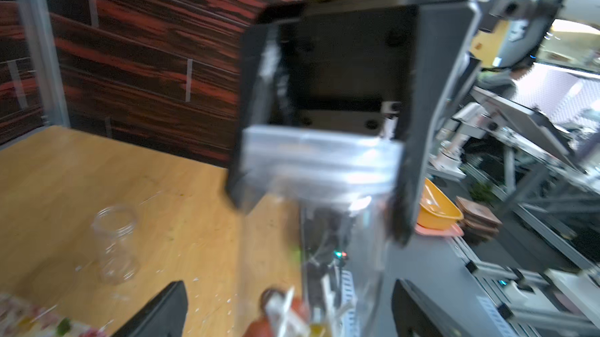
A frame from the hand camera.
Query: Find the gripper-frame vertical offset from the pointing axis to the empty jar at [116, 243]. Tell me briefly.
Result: You'd move 156mm down.
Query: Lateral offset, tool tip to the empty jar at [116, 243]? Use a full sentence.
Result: For the fingers to line up with the empty jar at [116, 243], the hand should shift 246mm left.
